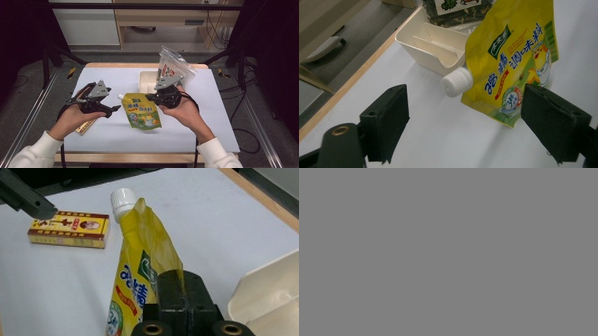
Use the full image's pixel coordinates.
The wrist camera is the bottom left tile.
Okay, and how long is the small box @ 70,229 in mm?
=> 125
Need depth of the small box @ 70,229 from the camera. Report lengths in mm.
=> 387
